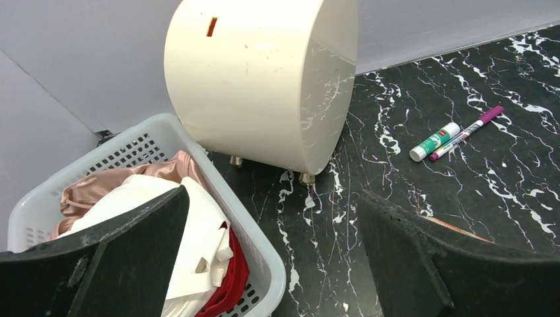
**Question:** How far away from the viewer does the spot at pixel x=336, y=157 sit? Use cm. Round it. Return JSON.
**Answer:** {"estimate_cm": 45}

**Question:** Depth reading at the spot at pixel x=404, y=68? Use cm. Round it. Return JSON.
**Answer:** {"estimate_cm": 54}

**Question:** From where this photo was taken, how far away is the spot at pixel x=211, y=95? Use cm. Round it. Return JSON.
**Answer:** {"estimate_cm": 31}

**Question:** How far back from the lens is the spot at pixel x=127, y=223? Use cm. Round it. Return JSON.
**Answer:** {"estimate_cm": 10}

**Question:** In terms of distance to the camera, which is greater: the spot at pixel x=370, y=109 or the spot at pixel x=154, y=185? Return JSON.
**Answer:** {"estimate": "spot at pixel x=370, y=109"}

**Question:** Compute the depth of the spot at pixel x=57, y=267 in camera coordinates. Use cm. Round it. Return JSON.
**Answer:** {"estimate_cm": 6}

